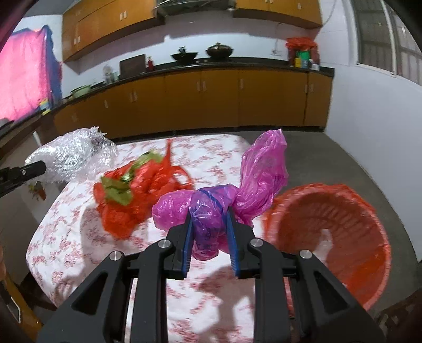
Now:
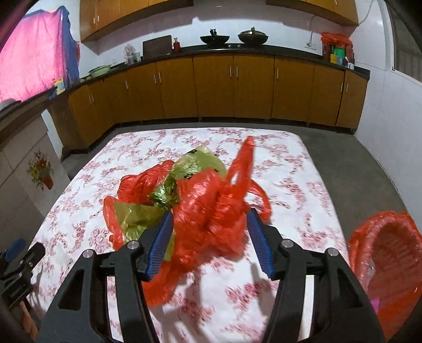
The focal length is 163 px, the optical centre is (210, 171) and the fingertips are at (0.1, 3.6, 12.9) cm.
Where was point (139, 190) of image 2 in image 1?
[115, 178]
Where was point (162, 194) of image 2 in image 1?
[127, 177]
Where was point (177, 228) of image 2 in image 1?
[132, 199]
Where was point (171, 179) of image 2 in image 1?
[132, 169]
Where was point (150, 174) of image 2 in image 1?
[121, 169]
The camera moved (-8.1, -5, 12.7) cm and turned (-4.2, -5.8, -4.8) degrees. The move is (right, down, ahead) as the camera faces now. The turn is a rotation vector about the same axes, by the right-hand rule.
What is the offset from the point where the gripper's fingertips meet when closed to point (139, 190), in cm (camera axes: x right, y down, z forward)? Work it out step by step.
Match in image 1: (115, 178)
Lens distortion: large, but it has little effect on this depth
Without the rotation = (115, 178) rotated by (4.2, 5.8, 4.8) degrees = (136, 159)
Disparity in y = 159 − 190 = -31 px
Pixels from centre = 159 − 171 = -12 px
Depth = (focal length × move down − pixels from centre × move ahead) / disparity = (163 × (-5) − (-12) × 12.7) / (-31) = (-815 − (-152.4)) / (-31) = -662.6 / (-31) = 21.4 cm
Right of the camera ≈ -10.0 cm
Down from the camera ≈ 2.6 cm
Offset = (right, down, depth) − fingertips = (-10.0, 2.6, 21.4) − (0.1, 3.6, 12.9) = (-10.1, -1.0, 8.5) cm
Would closing now pinch that exact spot? no
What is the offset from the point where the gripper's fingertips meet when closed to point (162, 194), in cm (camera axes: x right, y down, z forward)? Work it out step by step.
Match in image 1: (127, 177)
Lens distortion: small
Without the rotation = (127, 177) rotated by (4.2, 5.8, 4.8) degrees = (147, 159)
Disparity in y = 159 − 194 = -35 px
Pixels from centre = 159 − 171 = -12 px
Depth = (focal length × move down − pixels from centre × move ahead) / disparity = (163 × (-5) − (-12) × 12.7) / (-35) = (-815 − (-152.4)) / (-35) = -662.6 / (-35) = 18.9 cm
Right of the camera ≈ -5.8 cm
Down from the camera ≈ 2.8 cm
Offset = (right, down, depth) − fingertips = (-5.8, 2.8, 18.9) − (0.1, 3.6, 12.9) = (-5.9, -0.8, 6.0) cm
Would closing now pinch that exact spot? no
